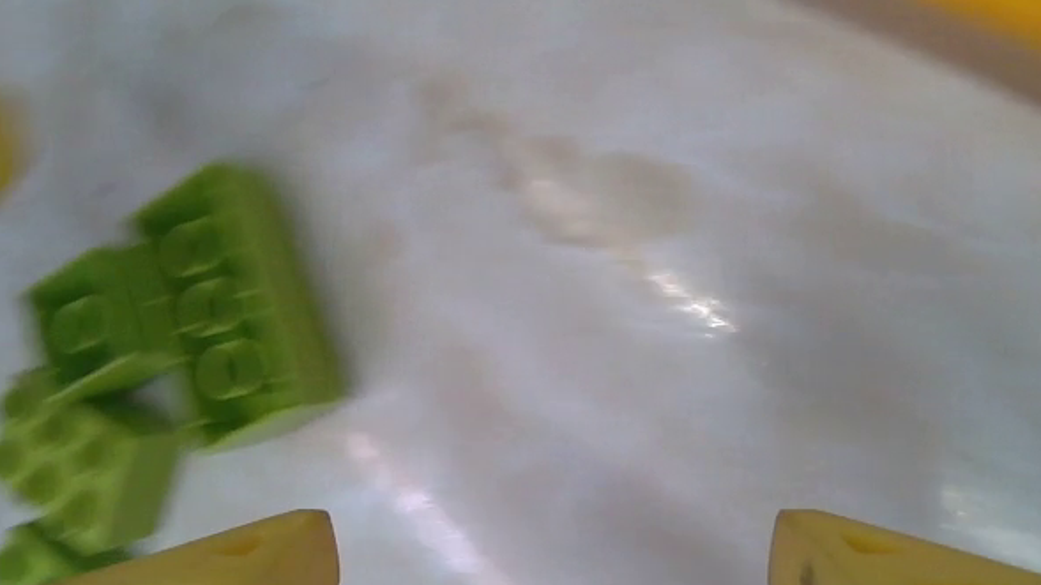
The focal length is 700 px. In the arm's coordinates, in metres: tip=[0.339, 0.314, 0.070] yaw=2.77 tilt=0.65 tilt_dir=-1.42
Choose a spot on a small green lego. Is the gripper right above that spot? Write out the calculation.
Small green lego: pixel (103, 320)
Where the gripper would land: (650, 474)
Offset right in the picture ≈ -0.135 m
Offset up in the picture ≈ 0.034 m
Picture right, in the arm's axes = (cos(yaw), sin(yaw)) = (cos(2.77), sin(2.77)) = (-0.932, 0.363)
Picture up, in the arm's axes = (-sin(yaw), cos(yaw)) = (-0.363, -0.932)
Move = offset right × picture right + offset up × picture up = -0.135 × (-0.932, 0.363) + 0.034 × (-0.363, -0.932) = (0.113, -0.081) m
Goal = tip + move = (0.339, 0.314) + (0.113, -0.081) = (0.452, 0.233) m
Length of the move = √(0.113² + (-0.081)²) = 0.139 m
Lined up (within 0.02 m)? 0.139 ≥ 0.02, so no
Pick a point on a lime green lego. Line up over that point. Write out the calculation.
Lime green lego: pixel (260, 363)
Where the gripper would land: (650, 474)
Offset right in the picture ≈ -0.085 m
Offset up in the picture ≈ 0.024 m
Picture right, in the arm's axes = (cos(yaw), sin(yaw)) = (cos(2.77), sin(2.77)) = (-0.932, 0.363)
Picture up, in the arm's axes = (-sin(yaw), cos(yaw)) = (-0.363, -0.932)
Move = offset right × picture right + offset up × picture up = -0.085 × (-0.932, 0.363) + 0.024 × (-0.363, -0.932) = (0.071, -0.053) m
Goal = tip + move = (0.339, 0.314) + (0.071, -0.053) = (0.410, 0.261) m
Length of the move = √(0.071² + (-0.053)²) = 0.089 m
Already lined up (within 0.02 m)? 0.089 ≥ 0.02, so no
